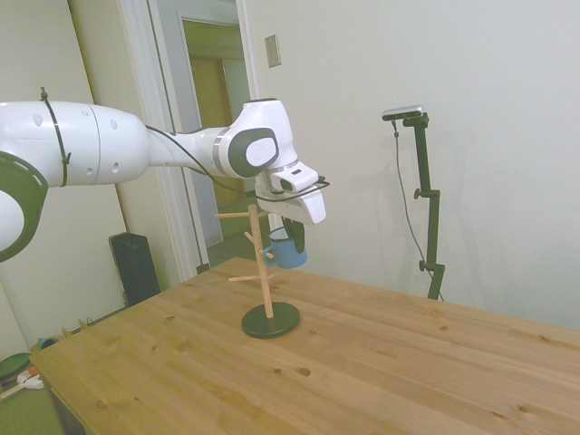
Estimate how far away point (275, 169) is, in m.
0.71
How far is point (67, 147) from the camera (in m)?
0.43
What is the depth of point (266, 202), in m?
0.82
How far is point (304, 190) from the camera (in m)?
0.70
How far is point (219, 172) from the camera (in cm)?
68.0
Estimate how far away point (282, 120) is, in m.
0.69
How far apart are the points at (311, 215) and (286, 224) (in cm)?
12.0
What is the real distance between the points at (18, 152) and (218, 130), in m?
0.33
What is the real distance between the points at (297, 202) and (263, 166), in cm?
11.9
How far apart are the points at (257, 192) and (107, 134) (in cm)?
41.3
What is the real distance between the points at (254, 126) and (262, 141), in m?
0.03
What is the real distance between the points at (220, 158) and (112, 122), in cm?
20.4
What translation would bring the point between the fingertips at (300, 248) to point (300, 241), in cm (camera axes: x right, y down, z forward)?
-0.1, -1.8, -2.0
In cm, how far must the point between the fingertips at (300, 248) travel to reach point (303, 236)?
3.5
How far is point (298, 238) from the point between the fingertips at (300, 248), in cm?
3.8
